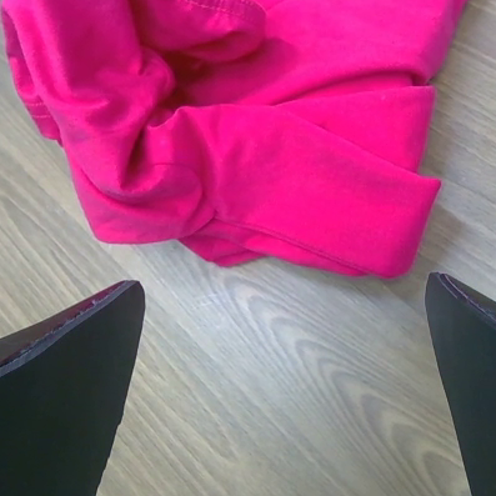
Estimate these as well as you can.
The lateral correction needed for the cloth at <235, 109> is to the left.
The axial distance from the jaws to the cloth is 0.130 m.
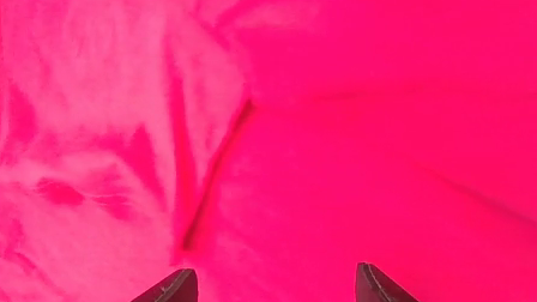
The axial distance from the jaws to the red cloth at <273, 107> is 0.095 m.
